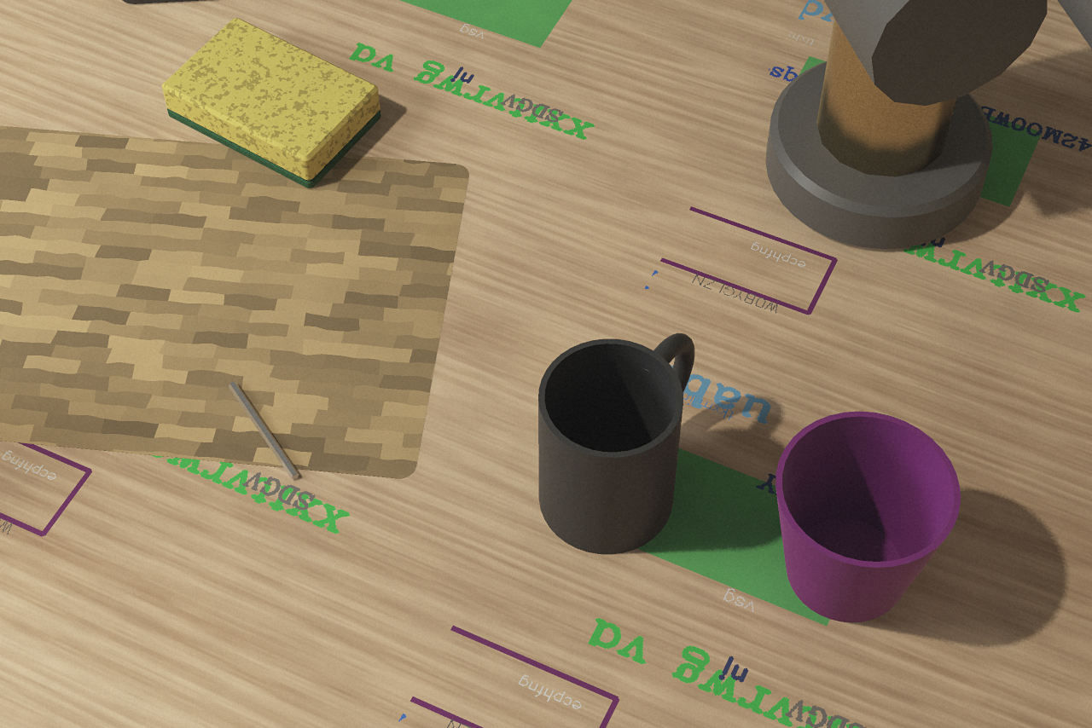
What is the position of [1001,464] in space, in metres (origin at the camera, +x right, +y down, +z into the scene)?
(0.235, 0.052, 0.958)

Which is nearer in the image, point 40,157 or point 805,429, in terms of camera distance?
point 805,429

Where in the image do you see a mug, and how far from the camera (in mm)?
(611, 417), 944 mm

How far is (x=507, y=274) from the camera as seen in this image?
1032mm

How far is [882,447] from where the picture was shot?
895 mm

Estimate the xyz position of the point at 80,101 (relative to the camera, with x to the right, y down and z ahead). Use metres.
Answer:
(-0.278, -0.157, 1.110)

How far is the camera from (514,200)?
106.4 centimetres

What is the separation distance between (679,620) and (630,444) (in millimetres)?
101

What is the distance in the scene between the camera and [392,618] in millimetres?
906

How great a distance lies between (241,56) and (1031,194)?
46.7 cm

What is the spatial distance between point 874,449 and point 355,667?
0.888 ft

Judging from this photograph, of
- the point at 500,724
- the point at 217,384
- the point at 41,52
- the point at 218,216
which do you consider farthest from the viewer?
the point at 41,52

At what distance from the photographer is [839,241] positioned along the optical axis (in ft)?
3.43

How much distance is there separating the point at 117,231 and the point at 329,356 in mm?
154

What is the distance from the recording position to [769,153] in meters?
1.06

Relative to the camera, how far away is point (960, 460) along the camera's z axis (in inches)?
37.78

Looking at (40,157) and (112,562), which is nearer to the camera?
(112,562)

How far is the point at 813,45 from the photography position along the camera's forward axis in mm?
1137
